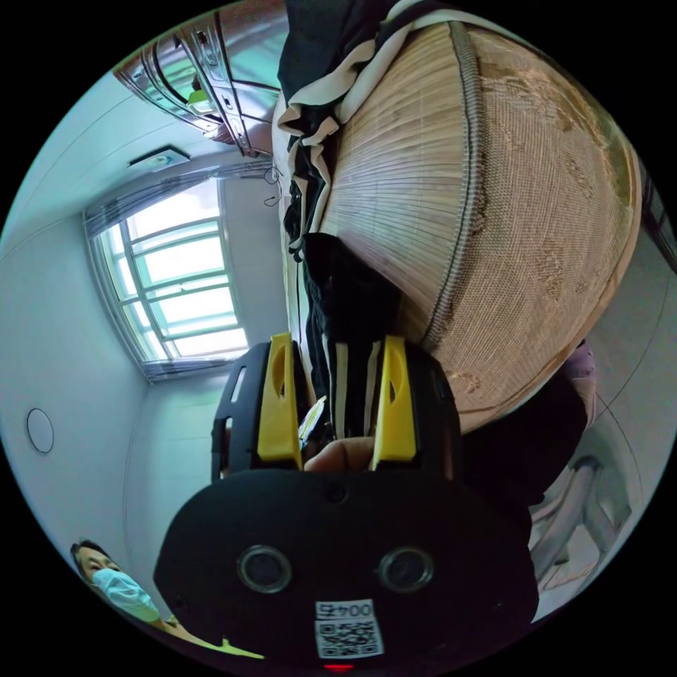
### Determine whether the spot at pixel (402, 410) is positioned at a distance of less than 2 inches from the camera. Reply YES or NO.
NO

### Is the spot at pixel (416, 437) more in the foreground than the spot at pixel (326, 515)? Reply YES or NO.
NO

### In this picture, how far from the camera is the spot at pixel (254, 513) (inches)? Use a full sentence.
The spot at pixel (254, 513) appears at a camera distance of 1.5 inches.

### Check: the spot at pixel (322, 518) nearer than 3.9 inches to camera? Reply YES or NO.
YES

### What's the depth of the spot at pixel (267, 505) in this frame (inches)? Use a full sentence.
The estimated depth of the spot at pixel (267, 505) from the camera is 1.6 inches.

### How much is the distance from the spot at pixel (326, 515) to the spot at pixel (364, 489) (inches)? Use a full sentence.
Measured point to point, the spot at pixel (326, 515) and the spot at pixel (364, 489) are 0.5 inches apart.

